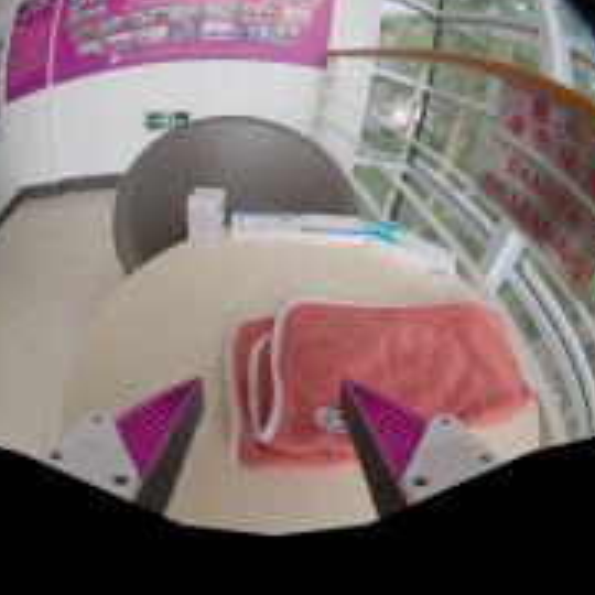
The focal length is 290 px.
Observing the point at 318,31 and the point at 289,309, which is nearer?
the point at 289,309

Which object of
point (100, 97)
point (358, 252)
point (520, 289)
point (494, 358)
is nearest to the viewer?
point (494, 358)

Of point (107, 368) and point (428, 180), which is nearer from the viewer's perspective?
point (107, 368)

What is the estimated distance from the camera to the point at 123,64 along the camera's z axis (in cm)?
125.2

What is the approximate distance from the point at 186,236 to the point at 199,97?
144.2 cm

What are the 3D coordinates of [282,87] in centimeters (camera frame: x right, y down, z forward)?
(-7.7, -147.8, 165.6)

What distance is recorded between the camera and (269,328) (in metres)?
0.302

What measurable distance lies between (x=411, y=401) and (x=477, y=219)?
6.838 feet

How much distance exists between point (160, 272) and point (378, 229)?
34.5cm

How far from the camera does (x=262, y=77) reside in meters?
1.578

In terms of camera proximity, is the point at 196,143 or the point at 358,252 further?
the point at 196,143

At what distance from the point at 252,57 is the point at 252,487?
2.197 metres

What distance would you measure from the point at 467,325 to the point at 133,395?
1.252 feet

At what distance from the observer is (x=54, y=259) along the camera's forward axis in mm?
1288

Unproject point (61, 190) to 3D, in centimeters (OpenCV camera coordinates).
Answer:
(-210.9, -92.3, 179.7)

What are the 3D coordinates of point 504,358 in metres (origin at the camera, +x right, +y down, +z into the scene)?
(0.270, 0.085, 0.296)

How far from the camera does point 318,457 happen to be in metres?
0.203

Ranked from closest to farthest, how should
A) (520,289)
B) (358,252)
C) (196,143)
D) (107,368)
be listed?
(107,368) < (358,252) < (196,143) < (520,289)

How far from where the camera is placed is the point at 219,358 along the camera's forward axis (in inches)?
10.91

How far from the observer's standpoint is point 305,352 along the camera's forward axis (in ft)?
0.890

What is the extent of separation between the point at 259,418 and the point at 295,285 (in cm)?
19.1

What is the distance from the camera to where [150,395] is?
0.233 metres

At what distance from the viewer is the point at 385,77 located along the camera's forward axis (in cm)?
172.4
